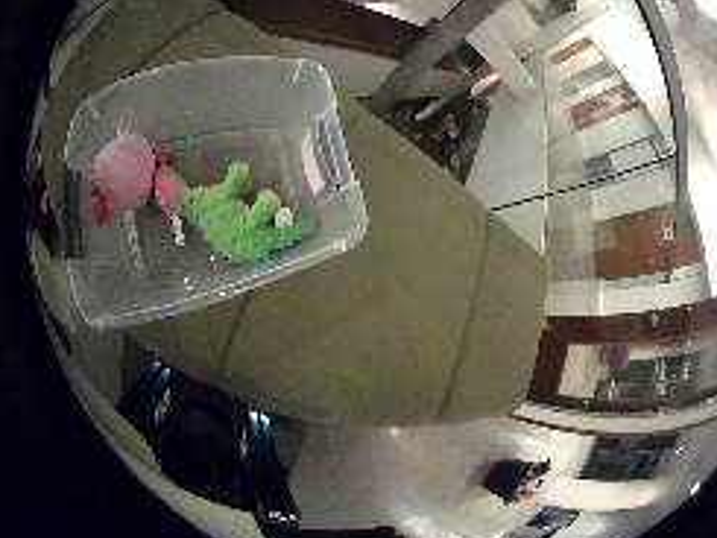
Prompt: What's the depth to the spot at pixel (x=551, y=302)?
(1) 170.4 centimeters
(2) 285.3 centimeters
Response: 1

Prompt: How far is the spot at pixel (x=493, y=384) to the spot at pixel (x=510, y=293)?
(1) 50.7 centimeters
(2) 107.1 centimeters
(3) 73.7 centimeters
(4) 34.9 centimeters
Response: 4

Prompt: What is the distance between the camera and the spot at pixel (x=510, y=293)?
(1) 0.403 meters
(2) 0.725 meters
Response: 2

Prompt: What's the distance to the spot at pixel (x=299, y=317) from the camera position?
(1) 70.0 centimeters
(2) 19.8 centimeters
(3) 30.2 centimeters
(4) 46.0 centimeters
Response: 4

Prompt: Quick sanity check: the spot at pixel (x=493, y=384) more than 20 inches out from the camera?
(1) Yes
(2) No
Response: 1

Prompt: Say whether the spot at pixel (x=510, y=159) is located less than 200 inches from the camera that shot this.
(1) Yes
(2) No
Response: 1

